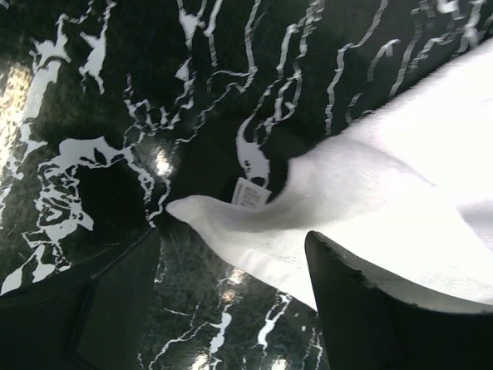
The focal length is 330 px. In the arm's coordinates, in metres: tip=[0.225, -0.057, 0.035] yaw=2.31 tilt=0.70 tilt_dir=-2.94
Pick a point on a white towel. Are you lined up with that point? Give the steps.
White towel: pixel (402, 188)
Spot straight below the gripper: (214, 224)
Gap right in the image ≈ 0.122 m
Gap up in the image ≈ 0.012 m
Image right, in the arm's axes = (cos(yaw), sin(yaw)) = (cos(2.31), sin(2.31)) = (-0.674, 0.739)
Image up, in the arm's axes = (-sin(yaw), cos(yaw)) = (-0.739, -0.674)
Move = gap right × image right + gap up × image up = 0.122 × (-0.674, 0.739) + 0.012 × (-0.739, -0.674) = (-0.091, 0.082) m
Target = tip + move = (0.225, -0.057) + (-0.091, 0.082) = (0.134, 0.025) m
Length of the move = √((-0.091)² + 0.082²) = 0.122 m
Lined up (within 0.02 m)? 0.122 ≥ 0.02, so no
